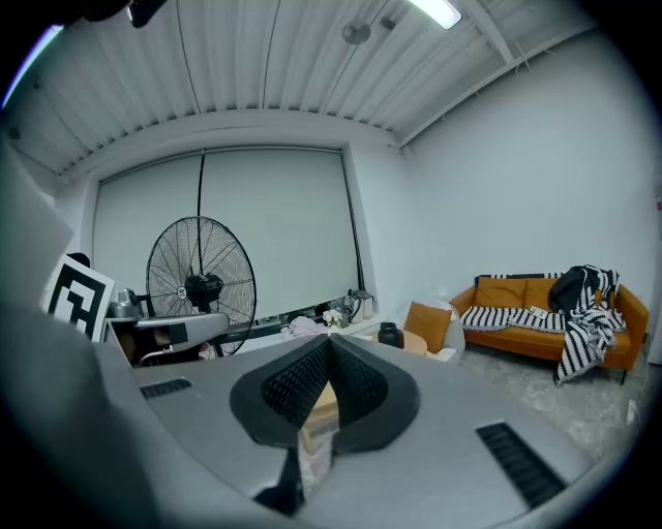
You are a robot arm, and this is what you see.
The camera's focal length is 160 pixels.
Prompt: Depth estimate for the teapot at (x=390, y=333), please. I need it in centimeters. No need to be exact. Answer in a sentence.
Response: The camera is separated from the teapot at (x=390, y=333) by 80 cm.

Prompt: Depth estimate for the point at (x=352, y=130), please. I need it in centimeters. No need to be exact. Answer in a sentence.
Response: The camera is separated from the point at (x=352, y=130) by 158 cm.

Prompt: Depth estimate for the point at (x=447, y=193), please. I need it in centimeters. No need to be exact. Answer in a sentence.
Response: The camera is separated from the point at (x=447, y=193) by 156 cm.

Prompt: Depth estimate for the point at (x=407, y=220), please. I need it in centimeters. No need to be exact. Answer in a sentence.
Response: The camera is separated from the point at (x=407, y=220) by 187 cm.

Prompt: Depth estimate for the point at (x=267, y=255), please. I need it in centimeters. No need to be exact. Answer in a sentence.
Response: The camera is separated from the point at (x=267, y=255) by 147 cm.

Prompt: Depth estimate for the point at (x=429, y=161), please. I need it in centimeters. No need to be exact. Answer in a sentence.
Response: The camera is separated from the point at (x=429, y=161) by 164 cm.

